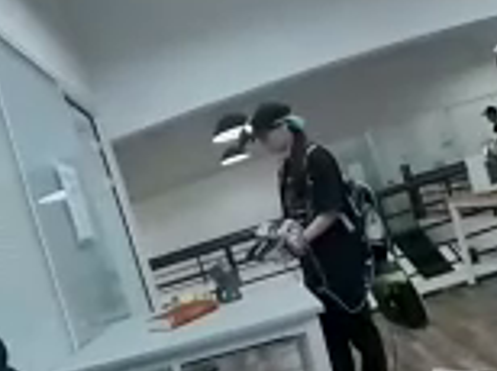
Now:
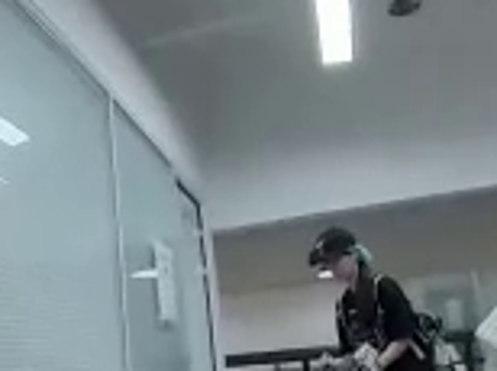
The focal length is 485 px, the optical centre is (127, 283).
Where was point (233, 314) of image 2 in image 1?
[149, 217]
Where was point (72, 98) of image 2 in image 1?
out of view
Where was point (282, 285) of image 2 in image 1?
[191, 178]
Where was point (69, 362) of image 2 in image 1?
out of view
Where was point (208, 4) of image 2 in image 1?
out of view
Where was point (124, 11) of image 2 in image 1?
out of view
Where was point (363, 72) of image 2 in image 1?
out of view
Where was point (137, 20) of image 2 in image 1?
out of view
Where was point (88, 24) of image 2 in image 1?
out of view
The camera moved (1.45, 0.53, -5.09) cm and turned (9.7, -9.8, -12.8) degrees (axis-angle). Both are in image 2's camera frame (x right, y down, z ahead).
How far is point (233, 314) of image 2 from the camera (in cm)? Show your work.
Match in image 1: (149, 217)
Lens distortion: small
With the camera's turn undone = (149, 217) rotated by (-9.7, 9.8, 12.8) degrees = (238, 314)
Shift in x = 238 − 233 = 5 px, too small to triangulate
Depth ≈ 483.2 cm
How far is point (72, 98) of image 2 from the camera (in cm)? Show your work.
Match in image 1: out of view, so can't triangulate
Depth ≈ 203.0 cm
